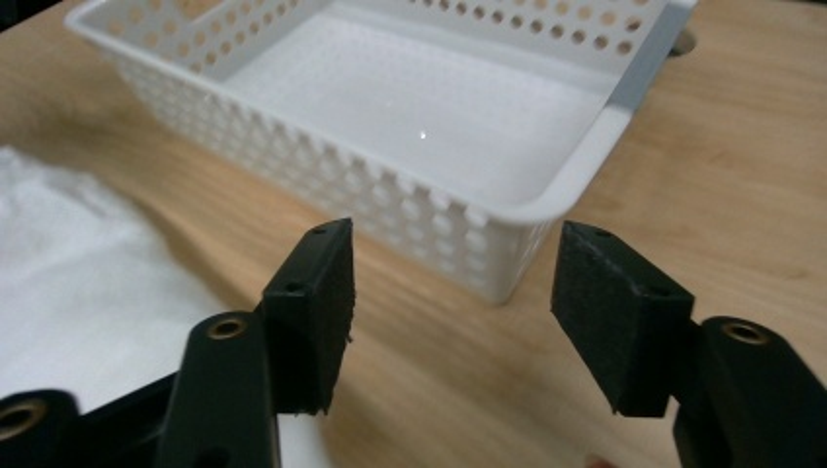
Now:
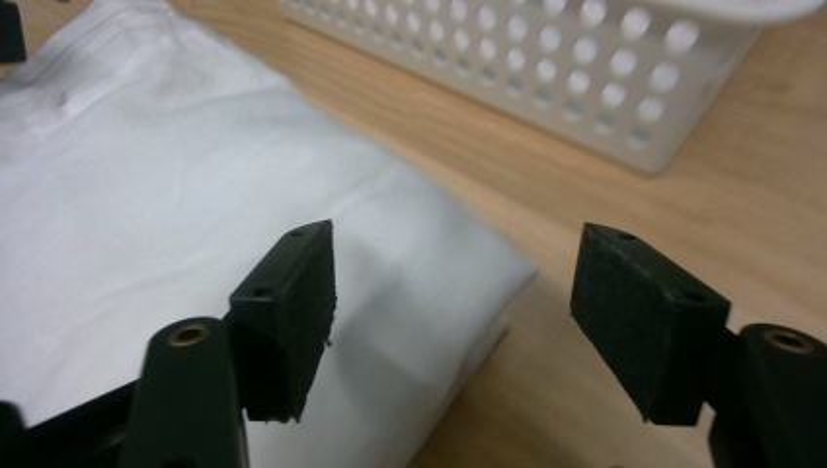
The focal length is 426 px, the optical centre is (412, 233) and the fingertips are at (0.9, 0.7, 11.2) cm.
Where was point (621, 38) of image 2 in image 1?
[433, 207]
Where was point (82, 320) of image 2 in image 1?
out of view
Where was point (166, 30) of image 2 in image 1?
[4, 188]
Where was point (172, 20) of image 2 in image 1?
[15, 172]
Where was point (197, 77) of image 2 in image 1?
[32, 242]
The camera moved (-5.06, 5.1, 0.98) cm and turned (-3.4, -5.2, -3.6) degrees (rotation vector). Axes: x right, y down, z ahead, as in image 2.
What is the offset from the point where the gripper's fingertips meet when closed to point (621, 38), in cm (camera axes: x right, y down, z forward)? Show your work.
Same point in image 1: (433, 207)
Lens distortion: small
Without the rotation = (433, 207) rotated by (3.4, 5.2, 3.6) degrees = (475, 184)
Parallax in x = 475 - 621 = -146 px
Pixels from centre = 475 - 412 = 63 px
Depth = (focal length * move right - pixels from centre * move ahead) / parallax = (426 * (-5.06) - 63 * 0.98) / (-146) = (-2155.56 - 61.74) / (-146) = -2217.3 / (-146) = 15.2 cm
Right of the camera = (x - centre x) * depth / focal length = (621 - 412) * 15.2 / 426 = 7.5 cm
Down from the camera = (y - centre y) * depth / focal length = (38 - 233) * 15.2 / 426 = -7.0 cm
From the fingertips = (right, down, depth) - fingertips = (7.5, -7.0, 15.2) - (0.9, 0.7, 11.2) = (6.6, -7.7, 4.0) cm
Would the fingertips close on that exact spot? no
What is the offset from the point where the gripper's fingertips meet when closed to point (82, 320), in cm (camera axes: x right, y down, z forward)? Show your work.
Same point in image 1: out of view, so can't triangulate
Depth: about 14.0 cm
Right of the camera: about -11.0 cm
Down from the camera: about 2.9 cm
From the fingertips = (right, down, depth) - fingertips = (-11.0, 2.9, 14.0) - (0.9, 0.7, 11.2) = (-11.9, 2.2, 2.8) cm
Would the fingertips close on that exact spot? no
